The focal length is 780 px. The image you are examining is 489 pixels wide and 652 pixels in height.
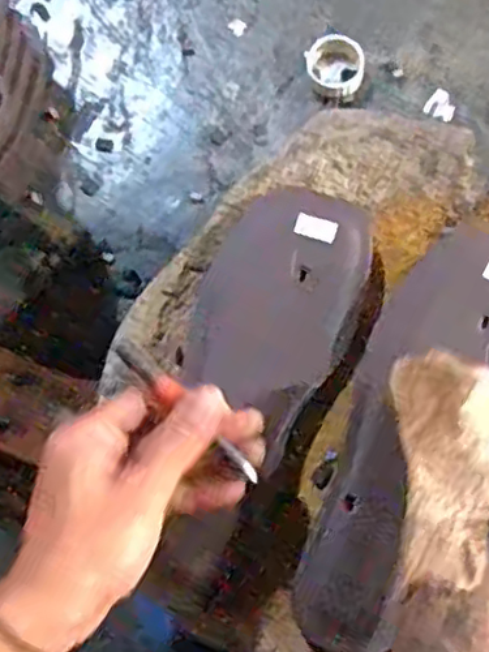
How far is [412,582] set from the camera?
0.354m

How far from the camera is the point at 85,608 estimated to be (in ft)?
1.129

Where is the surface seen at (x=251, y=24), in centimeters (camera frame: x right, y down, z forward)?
(0.6, -23.1, 60.2)

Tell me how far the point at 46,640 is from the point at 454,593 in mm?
177

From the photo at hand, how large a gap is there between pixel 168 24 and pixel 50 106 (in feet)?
0.369

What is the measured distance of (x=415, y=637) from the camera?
34.5 cm

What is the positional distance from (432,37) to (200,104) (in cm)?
18.3

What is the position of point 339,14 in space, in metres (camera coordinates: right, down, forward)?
(0.073, -0.237, 0.595)

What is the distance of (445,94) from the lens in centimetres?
57.2

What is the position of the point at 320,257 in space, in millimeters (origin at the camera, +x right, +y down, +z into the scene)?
(46, -41, 466)

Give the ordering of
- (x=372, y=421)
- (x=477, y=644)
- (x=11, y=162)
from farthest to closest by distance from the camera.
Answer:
(x=11, y=162), (x=372, y=421), (x=477, y=644)

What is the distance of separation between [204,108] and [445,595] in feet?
1.293

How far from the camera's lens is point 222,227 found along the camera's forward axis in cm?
48.9

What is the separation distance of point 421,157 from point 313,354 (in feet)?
0.467

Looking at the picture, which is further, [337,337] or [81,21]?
[81,21]

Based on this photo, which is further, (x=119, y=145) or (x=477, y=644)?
(x=119, y=145)

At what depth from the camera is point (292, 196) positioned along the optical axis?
1.555 feet

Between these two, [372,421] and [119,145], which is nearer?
[372,421]

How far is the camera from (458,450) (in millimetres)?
368

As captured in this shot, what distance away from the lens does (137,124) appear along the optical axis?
0.589 meters

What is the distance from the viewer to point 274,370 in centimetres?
45.7

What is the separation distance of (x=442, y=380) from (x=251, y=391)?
0.122 metres

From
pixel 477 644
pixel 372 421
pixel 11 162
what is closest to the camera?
pixel 477 644
